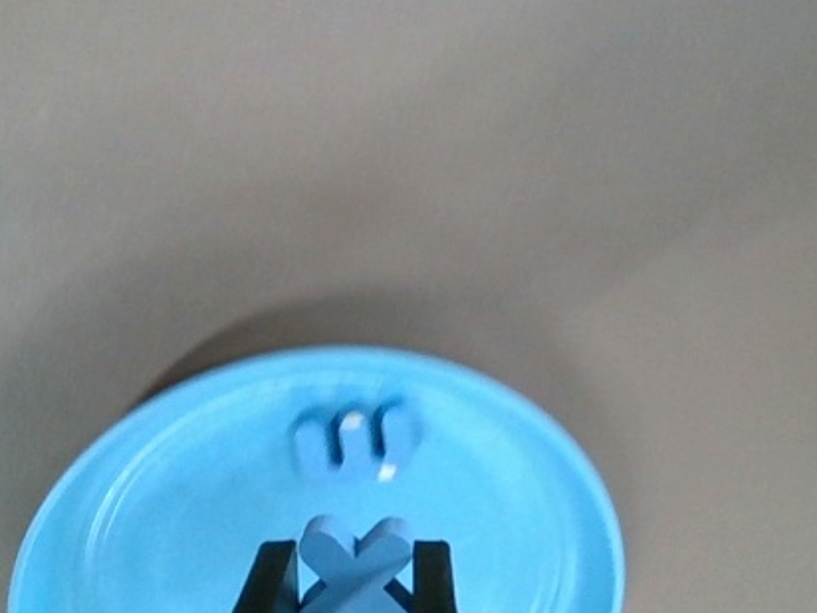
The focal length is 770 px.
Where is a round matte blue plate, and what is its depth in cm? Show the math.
Pixel: (141, 546)
Edge pixels: (37, 515), (610, 501)
Span in pixels = sqrt((610 - 37)^2 + (515 - 501)^2) = 573 px
Actual span ≈ 17.3 cm
Depth = focal length * actual span / span in pixels = 770 * 17.3 / 573 = 23.2 cm
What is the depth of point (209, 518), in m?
0.252
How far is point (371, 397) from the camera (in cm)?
24.5
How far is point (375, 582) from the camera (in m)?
0.154
